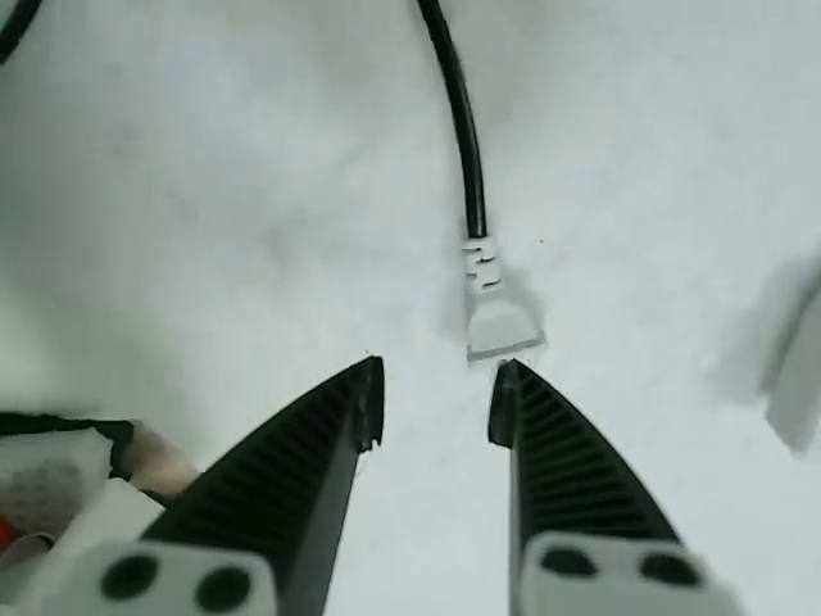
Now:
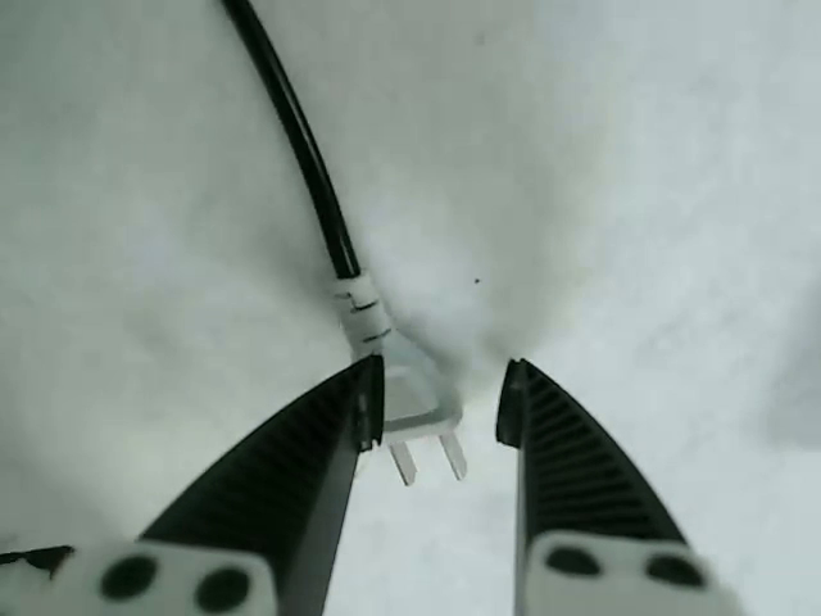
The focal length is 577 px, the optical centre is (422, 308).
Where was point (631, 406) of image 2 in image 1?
[623, 354]
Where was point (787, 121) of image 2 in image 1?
[761, 165]
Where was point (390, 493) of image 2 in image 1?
[429, 403]
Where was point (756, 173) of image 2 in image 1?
[736, 197]
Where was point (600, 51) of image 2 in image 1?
[651, 100]
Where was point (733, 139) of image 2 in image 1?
[725, 172]
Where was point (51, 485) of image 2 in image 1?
[152, 366]
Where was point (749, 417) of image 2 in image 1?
[703, 373]
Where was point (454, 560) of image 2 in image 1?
[465, 465]
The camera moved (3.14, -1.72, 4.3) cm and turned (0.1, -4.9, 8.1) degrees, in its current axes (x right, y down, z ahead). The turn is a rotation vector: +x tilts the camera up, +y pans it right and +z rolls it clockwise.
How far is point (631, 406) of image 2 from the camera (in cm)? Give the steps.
In image 1: (623, 354)
Lens distortion: small
Without the rotation = (623, 354) rotated by (-0.1, 4.9, -8.1) degrees = (685, 323)
Disparity in y = 323 - 406 = -83 px
Pixels from centre = 323 - 308 = 15 px
Depth = (focal length * move down - pixels from centre * move ahead) / disparity = (577 * (-1.72) - 15 * 4.3) / (-83) = (-992.44 - 64.5) / (-83) = -1056.94 / (-83) = 12.7 cm
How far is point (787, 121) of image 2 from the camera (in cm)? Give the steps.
In image 1: (761, 165)
Lens distortion: small
Without the rotation = (761, 165) rotated by (-0.1, 4.9, -8.1) degrees = (805, 106)
Disparity in x = 805 - 787 = 18 px
Pixels from centre = 805 - 422 = 383 px
Depth = (focal length * move right - pixels from centre * move ahead) / disparity = (577 * 3.14 - 383 * 4.3) / 18 = (1811.78 - 1646.9) / 18 = 164.88 / 18 = 9.2 cm
